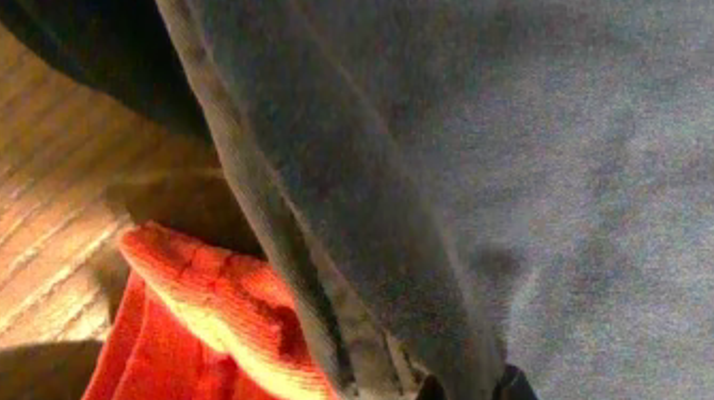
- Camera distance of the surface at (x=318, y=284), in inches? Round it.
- about 4in
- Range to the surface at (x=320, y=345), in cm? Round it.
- about 10cm
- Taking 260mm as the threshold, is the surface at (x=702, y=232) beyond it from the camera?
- no
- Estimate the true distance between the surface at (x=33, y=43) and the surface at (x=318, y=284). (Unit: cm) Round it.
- about 6cm
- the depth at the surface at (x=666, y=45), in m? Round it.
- about 0.10m
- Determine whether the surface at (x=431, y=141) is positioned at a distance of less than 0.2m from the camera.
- yes
